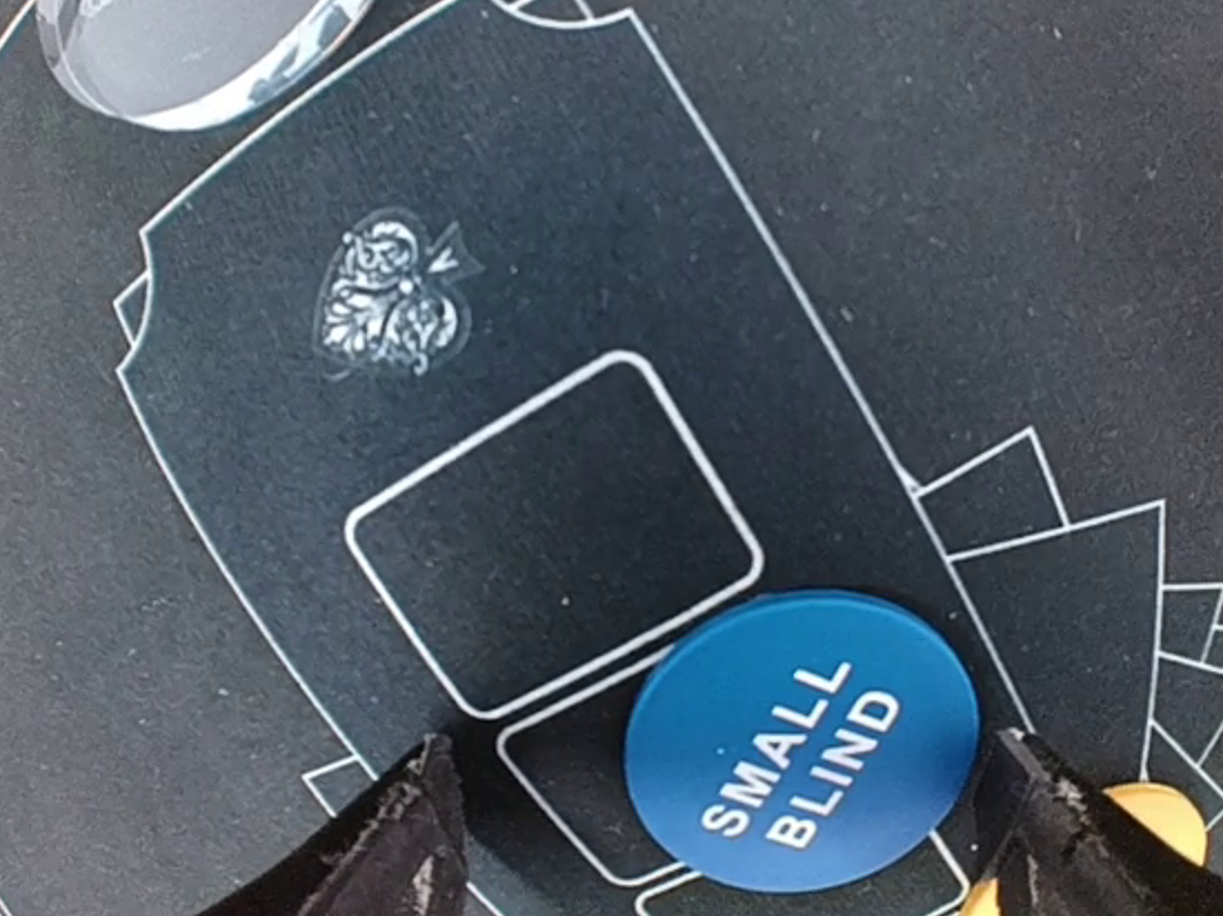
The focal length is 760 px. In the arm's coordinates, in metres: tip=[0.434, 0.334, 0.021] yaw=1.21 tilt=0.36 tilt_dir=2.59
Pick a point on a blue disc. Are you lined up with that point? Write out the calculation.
Blue disc: at (801, 739)
Where the gripper would land: (727, 787)
Offset right in the image ≈ 0.010 m
Offset up in the image ≈ 0.008 m
Image right, in the arm's axes = (cos(yaw), sin(yaw)) = (cos(1.21), sin(1.21)) = (0.353, 0.936)
Image up, in the arm's axes = (-sin(yaw), cos(yaw)) = (-0.936, 0.353)
Move = offset right · image right + offset up · image up = 0.010 · (0.353, 0.936) + 0.008 · (-0.936, 0.353) = (-0.004, 0.012) m
Target = tip + move = (0.434, 0.334) + (-0.004, 0.012) = (0.430, 0.346) m
Distance to move = √((-0.004)² + 0.012²) = 0.013 m
Lined up (within 0.02 m)? 0.013 < 0.02, so yes
